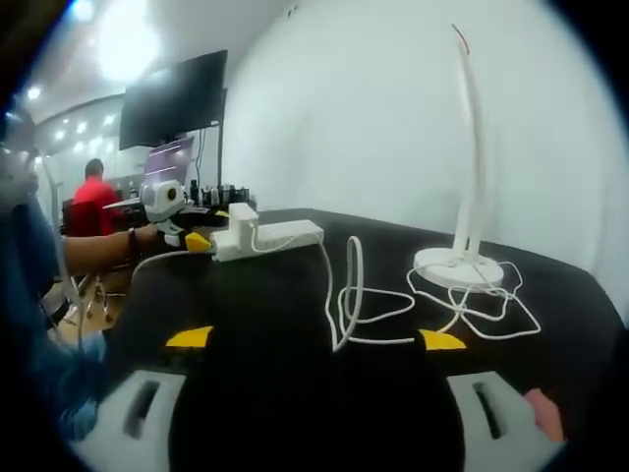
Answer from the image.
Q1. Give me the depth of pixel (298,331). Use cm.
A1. 15 cm.

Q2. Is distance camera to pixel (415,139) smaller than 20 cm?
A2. no

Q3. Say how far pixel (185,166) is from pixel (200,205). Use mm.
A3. The distance is about 807 mm.

